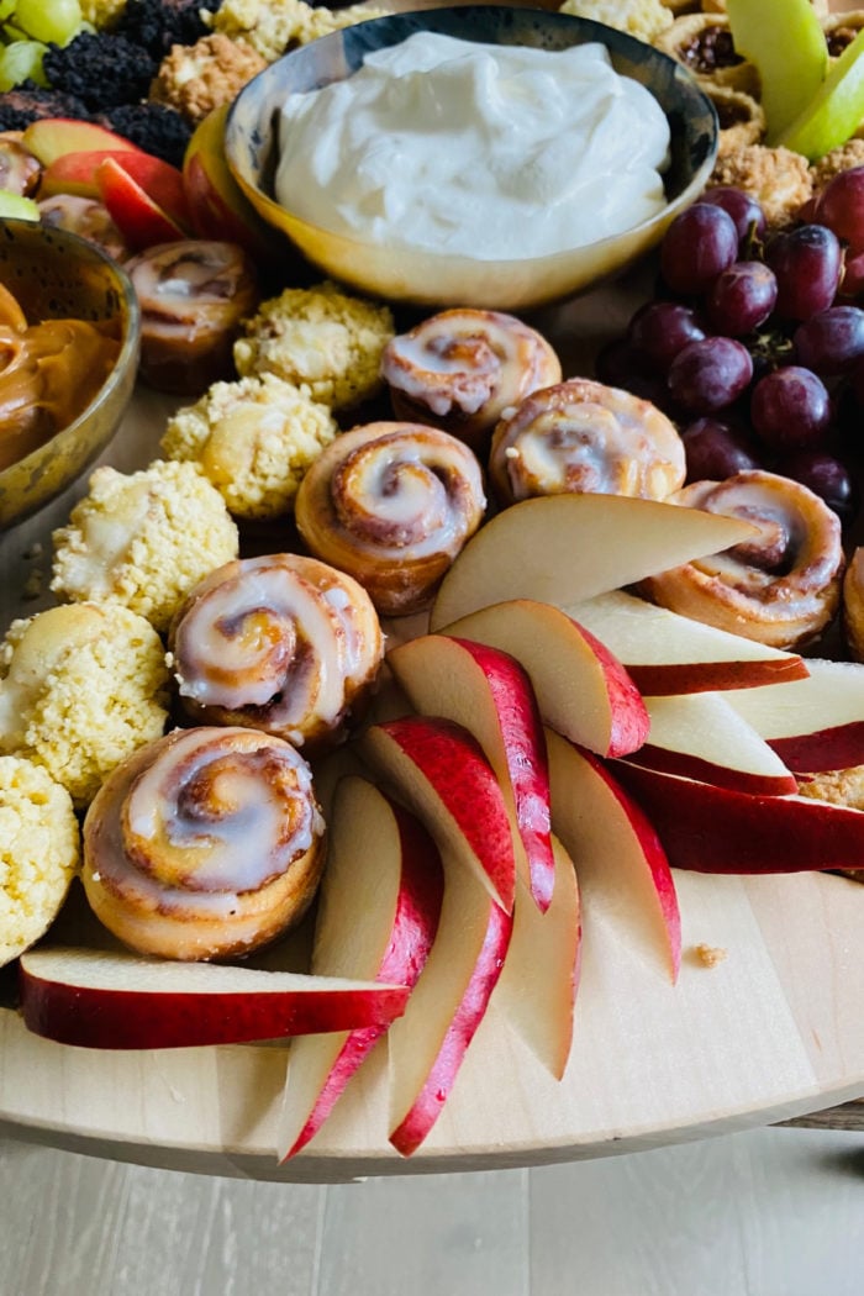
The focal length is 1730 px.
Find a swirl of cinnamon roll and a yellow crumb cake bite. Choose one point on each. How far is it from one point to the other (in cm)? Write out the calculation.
Swirl of cinnamon roll: pixel (204, 844), depth ≈ 34.9 cm
Yellow crumb cake bite: pixel (142, 540), depth ≈ 39.9 cm
Offset across the image ≈ 6.8 cm
Depth offset = 39.9 − 34.9 = 5.0 cm
Total distance = √(offset across the image² + depth offset²) = √(6.8² + 5.0²) = 8.4 cm
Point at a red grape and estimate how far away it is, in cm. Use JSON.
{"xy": [805, 269], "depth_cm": 44.4}
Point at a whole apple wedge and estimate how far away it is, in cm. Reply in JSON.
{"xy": [186, 1002], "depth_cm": 33.8}
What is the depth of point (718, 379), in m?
0.43
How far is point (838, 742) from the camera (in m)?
0.38
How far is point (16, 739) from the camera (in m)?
0.38
